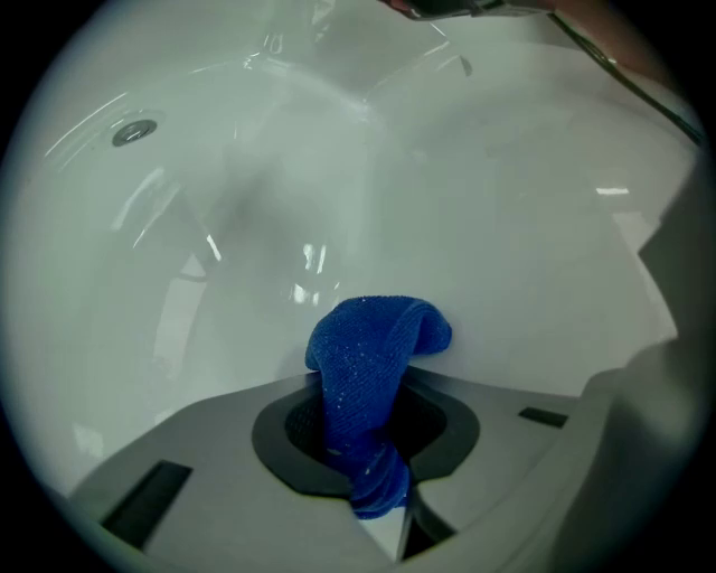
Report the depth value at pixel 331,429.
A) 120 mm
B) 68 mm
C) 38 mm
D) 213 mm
B
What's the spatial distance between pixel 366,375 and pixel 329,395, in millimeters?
20 mm
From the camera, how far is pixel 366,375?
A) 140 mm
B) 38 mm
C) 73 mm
C
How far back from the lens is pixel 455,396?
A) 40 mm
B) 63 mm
B
